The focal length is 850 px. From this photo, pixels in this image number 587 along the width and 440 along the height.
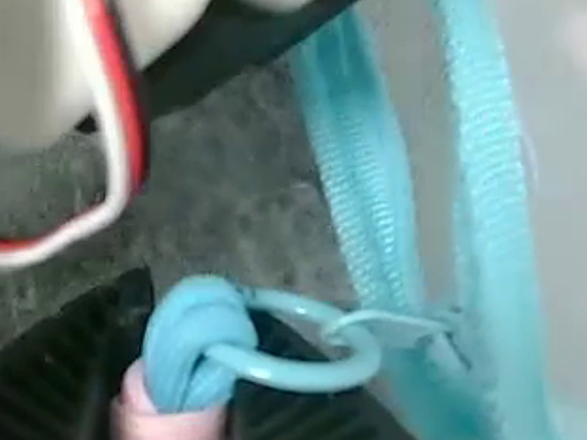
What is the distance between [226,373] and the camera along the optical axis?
0.366 feet

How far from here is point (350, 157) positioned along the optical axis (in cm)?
18.9

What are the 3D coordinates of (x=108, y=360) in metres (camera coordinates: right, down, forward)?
(-0.025, 0.019, 0.113)

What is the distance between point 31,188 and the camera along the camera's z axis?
8.85 inches

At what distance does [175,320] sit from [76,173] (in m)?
0.126

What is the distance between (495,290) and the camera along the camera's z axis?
0.146 meters

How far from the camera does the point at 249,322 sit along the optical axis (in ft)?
0.382

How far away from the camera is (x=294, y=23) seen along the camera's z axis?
13.1 cm

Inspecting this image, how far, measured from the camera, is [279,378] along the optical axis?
0.109 metres

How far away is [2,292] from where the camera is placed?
22.3cm

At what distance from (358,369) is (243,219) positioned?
0.433ft

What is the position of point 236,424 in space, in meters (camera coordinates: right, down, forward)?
(-0.007, 0.025, 0.106)

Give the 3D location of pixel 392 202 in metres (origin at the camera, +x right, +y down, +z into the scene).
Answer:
(0.022, -0.004, 0.188)

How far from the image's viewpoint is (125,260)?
0.231 metres
